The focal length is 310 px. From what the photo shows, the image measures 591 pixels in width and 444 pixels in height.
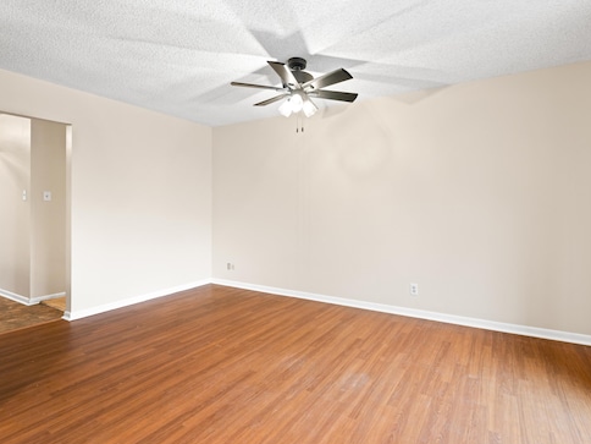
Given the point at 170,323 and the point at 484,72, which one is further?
the point at 170,323

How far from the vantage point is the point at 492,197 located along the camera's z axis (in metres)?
3.11

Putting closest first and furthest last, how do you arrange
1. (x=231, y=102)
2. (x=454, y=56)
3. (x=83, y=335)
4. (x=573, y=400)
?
1. (x=573, y=400)
2. (x=454, y=56)
3. (x=83, y=335)
4. (x=231, y=102)

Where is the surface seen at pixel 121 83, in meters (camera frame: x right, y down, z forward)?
(-1.90, -1.54, 3.56)

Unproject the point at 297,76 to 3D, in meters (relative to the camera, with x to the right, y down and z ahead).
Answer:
(0.03, -1.27, 2.66)

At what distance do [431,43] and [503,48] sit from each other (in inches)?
25.8

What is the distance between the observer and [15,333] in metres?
3.49

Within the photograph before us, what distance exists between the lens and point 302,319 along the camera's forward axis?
3646 mm

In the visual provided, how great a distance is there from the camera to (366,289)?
13.0ft

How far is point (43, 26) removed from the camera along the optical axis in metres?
2.47

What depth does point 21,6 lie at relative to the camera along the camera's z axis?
2229 millimetres

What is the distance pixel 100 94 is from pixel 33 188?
5.59ft

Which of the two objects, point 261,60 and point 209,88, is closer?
point 261,60

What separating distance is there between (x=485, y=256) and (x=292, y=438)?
2618 mm

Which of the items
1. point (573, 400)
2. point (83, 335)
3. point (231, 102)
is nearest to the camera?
point (573, 400)

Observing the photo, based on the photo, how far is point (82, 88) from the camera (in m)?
3.76

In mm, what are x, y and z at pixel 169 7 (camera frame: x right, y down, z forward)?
(-851, -1465, 2148)

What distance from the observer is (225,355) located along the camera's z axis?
9.32 feet

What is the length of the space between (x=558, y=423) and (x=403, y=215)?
229 centimetres

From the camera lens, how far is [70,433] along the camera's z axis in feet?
6.39

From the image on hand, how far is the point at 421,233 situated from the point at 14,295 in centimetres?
566

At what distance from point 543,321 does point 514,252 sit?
71 cm

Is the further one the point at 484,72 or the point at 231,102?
the point at 231,102
